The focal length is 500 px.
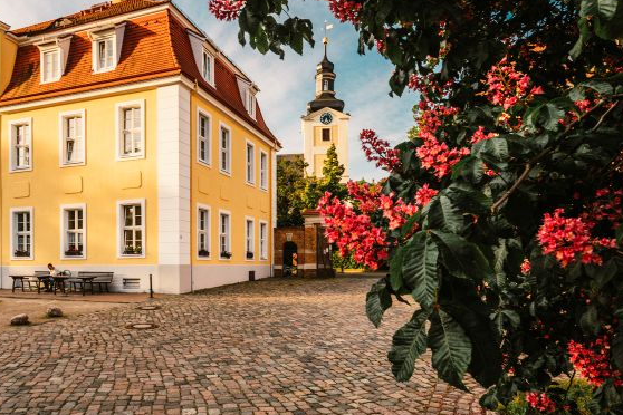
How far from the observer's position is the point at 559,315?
8.84ft

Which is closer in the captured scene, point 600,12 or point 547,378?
point 600,12

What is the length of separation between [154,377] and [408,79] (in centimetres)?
415

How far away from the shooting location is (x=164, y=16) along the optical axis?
17.9m

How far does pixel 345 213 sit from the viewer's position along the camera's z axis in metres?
2.23

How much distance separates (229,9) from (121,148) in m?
15.5

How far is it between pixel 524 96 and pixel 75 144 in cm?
1840

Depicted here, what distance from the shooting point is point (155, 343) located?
24.5 ft

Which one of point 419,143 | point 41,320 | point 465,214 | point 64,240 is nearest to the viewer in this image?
point 465,214

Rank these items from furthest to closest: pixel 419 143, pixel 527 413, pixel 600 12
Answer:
pixel 527 413 > pixel 419 143 > pixel 600 12

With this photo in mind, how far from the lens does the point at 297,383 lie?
5.49 meters

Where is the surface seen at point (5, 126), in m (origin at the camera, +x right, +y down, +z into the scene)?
(-12.31, -3.25, 18.88)

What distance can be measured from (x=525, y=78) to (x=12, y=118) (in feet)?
68.3

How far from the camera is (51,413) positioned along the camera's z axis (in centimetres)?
419

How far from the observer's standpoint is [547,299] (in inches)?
104

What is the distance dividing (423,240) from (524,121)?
0.87 meters

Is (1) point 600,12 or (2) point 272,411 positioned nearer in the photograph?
(1) point 600,12

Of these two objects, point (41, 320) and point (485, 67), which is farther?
point (41, 320)

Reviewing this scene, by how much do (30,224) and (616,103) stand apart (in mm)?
20394

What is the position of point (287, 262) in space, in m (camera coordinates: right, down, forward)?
(-1.40, 3.02, 26.83)

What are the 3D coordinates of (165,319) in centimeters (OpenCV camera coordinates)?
(-306, 235, 1004)

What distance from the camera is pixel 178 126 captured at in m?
16.7

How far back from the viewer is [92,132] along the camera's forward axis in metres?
17.7
